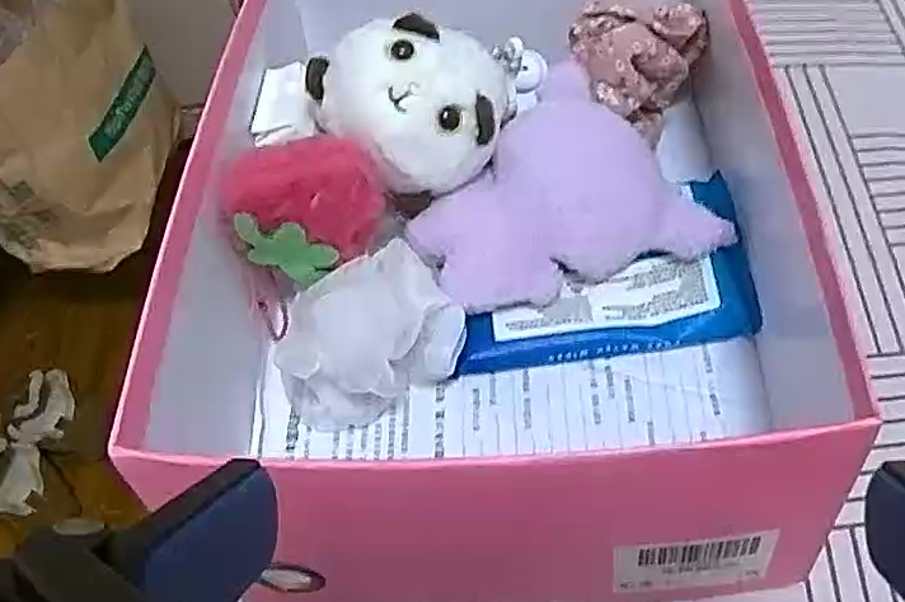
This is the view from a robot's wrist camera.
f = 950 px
Question: Measured horizontally, which is nearer the left border of the photo: the white soft toy at 412,109 or the blue wipes pack at 629,311?
A. the blue wipes pack
B. the white soft toy
Answer: B. the white soft toy

Question: Of the left or right border of the picture, which does the pink floral scrunchie at 636,51 sit away from?
A. left
B. right
Answer: A. left

Question: With x increasing to the right across the image, is the x-coordinate of the pink floral scrunchie at 636,51 greater than that of the white soft toy at 412,109?
A. no
B. yes
Answer: B. yes

Question: Suppose the image is a map with north at the top. Is the red strawberry plush at 299,203 north of the blue wipes pack at 629,311?
A. no
B. yes
Answer: B. yes

Question: With the gripper at the image centre, which of its sides is less likely to bump the red strawberry plush at 299,203, right or left?
A. right
B. left
Answer: A. right

Question: In OpenGL-style texture coordinates with v = 0 at the bottom of the image, which has the smaller v, the pink floral scrunchie at 636,51 or the red strawberry plush at 299,203?
A. the red strawberry plush
B. the pink floral scrunchie
Answer: A. the red strawberry plush

